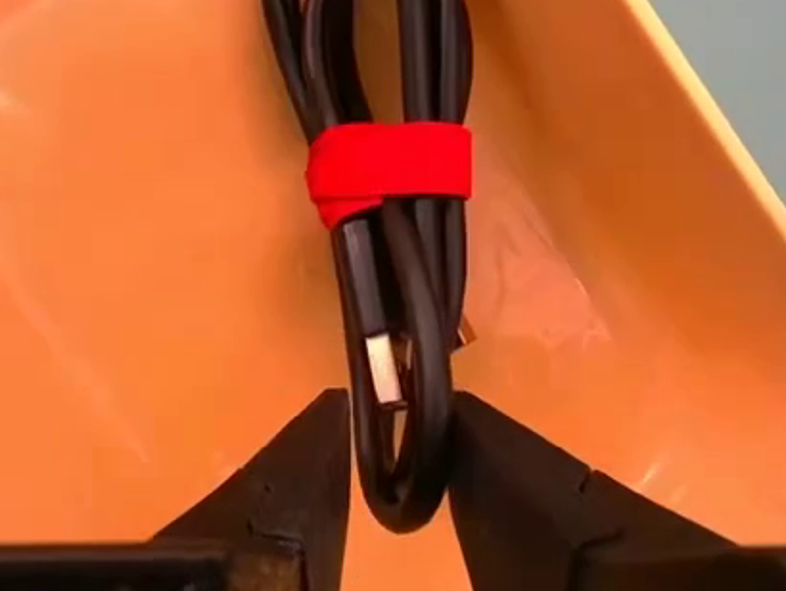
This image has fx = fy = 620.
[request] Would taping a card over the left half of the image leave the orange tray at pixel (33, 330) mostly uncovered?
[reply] no
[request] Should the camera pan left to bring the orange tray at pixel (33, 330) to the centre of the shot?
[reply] yes
